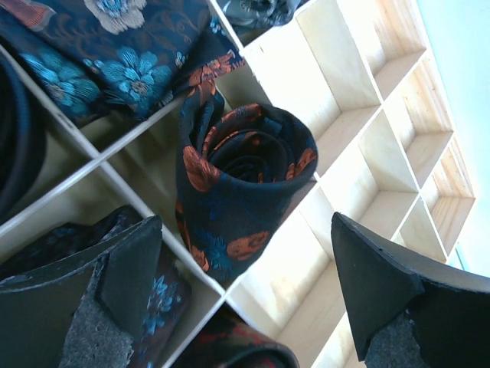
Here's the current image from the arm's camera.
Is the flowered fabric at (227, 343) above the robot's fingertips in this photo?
no
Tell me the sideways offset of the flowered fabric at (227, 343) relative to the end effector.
left by 1.1 cm
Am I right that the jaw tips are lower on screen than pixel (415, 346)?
no
